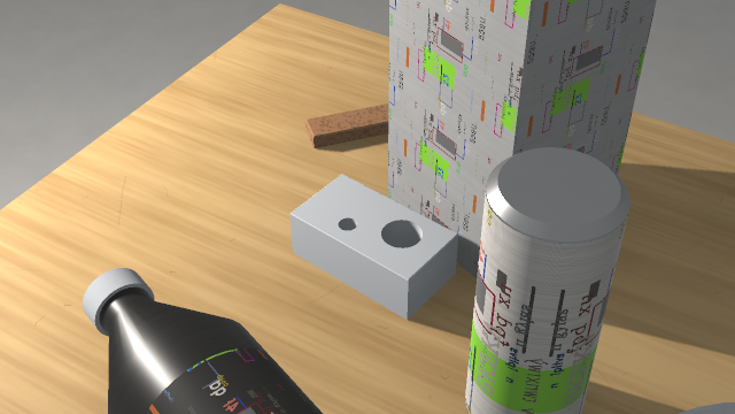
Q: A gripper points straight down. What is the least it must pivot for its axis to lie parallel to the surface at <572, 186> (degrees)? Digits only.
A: 90
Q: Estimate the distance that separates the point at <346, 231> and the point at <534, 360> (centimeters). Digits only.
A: 14
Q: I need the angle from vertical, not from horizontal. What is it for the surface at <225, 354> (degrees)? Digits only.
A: 72
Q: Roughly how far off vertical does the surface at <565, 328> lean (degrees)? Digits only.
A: 0
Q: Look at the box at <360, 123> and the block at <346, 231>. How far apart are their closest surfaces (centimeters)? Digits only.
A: 6
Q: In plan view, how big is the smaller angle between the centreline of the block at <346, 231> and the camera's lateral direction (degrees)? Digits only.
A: 39
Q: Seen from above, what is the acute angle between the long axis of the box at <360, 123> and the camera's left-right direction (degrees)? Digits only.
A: 18
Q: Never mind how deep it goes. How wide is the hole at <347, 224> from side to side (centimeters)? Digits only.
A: 1
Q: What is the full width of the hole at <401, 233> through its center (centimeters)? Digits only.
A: 2
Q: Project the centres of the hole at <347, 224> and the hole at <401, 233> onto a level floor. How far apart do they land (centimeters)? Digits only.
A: 3
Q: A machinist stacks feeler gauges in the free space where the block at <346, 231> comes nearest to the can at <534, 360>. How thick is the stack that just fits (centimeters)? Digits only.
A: 5
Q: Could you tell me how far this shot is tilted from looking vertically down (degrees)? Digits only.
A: 49
